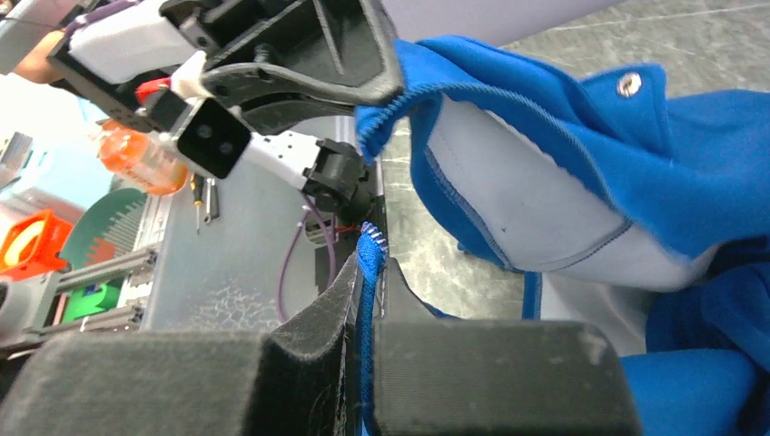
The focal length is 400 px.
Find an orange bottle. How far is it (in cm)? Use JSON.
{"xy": [134, 158], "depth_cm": 77.5}
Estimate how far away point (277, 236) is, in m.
0.70
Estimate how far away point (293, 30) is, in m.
0.20
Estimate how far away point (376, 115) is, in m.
0.15
